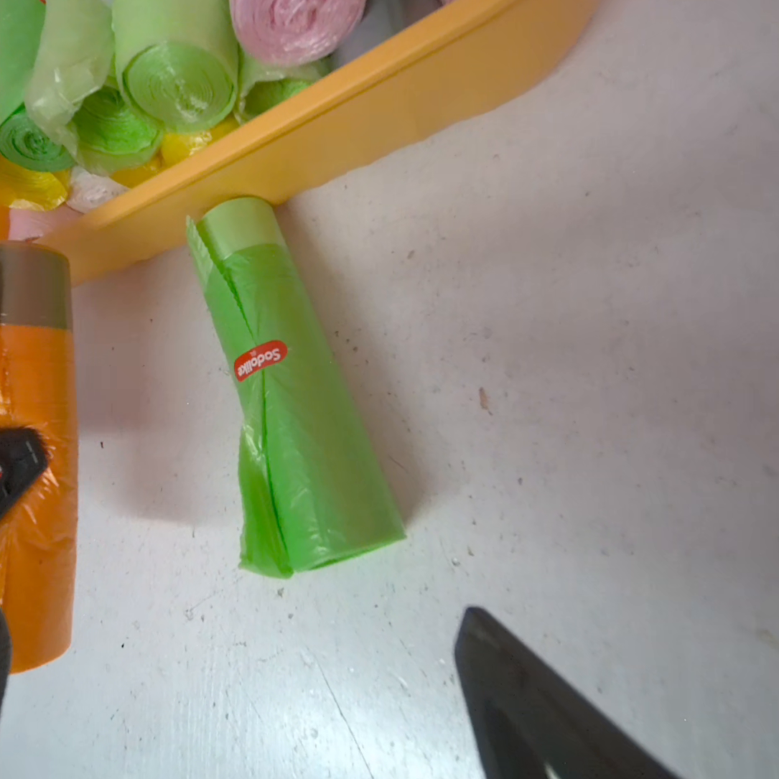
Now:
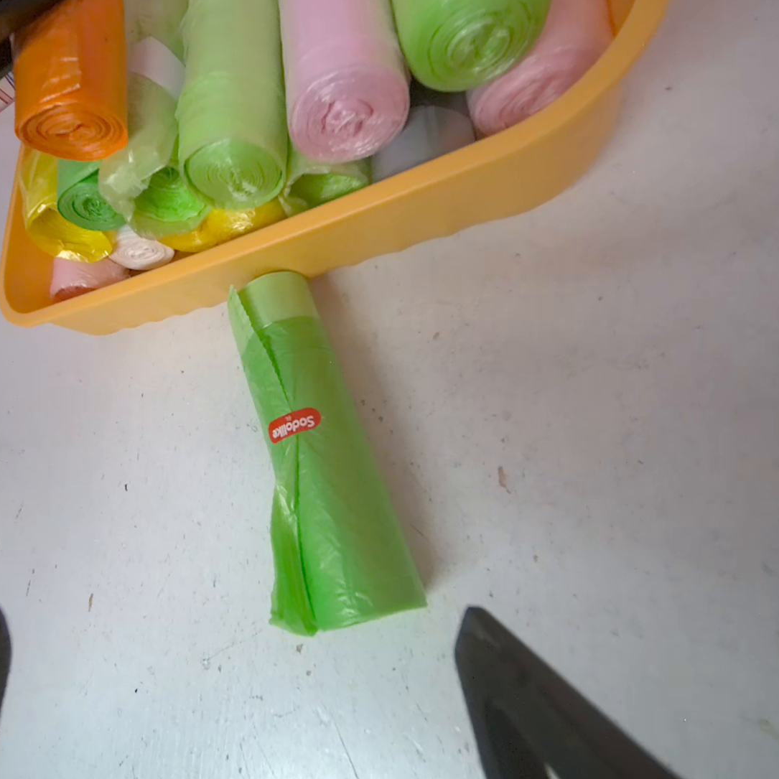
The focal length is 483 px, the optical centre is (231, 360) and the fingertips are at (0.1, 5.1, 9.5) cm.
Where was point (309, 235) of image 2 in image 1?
[262, 146]
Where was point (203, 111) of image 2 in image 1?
[136, 13]
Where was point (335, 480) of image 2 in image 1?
[303, 414]
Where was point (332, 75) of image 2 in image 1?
out of view
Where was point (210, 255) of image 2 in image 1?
[156, 181]
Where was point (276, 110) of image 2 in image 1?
[218, 5]
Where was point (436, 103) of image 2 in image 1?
out of view
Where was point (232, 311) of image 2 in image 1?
[191, 245]
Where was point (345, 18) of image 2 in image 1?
out of view
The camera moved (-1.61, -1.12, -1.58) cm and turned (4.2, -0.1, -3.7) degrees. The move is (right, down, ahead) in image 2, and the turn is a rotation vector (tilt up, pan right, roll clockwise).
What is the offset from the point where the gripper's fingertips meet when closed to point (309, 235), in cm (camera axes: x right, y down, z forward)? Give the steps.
In image 1: (262, 146)
Lens distortion: small, but non-square pixels can throw off triangulation
Estimated depth ≈ 19.5 cm
Right of the camera ≈ 3.2 cm
Down from the camera ≈ -4.7 cm
Offset = (right, down, depth) - fingertips = (3.2, -4.7, 19.5) - (0.1, 5.1, 9.5) = (3.1, -9.8, 10.0) cm
Between the fingers? no
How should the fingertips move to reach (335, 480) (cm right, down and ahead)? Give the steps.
In image 1: (303, 414)
Lens distortion: small
Without the rotation = (303, 414) rotated by (-4.2, 0.1, 3.7) degrees = (300, 455)
Disparity in x = 300 - 335 = -35 px
Pixels from centre = 300 - 231 = 69 px
Depth = (focal length * move right - pixels from centre * move ahead) / disparity = (483 * (-1.61) - 69 * (-1.58)) / (-35) = (-777.63 - (-109.02)) / (-35) = -668.61 / (-35) = 19.1 cm
Right of the camera ≈ 4.1 cm
Down from the camera ≈ 4.4 cm
Offset = (right, down, depth) - fingertips = (4.1, 4.4, 19.1) - (0.1, 5.1, 9.5) = (4.0, -0.7, 9.6) cm
Between the fingers? no
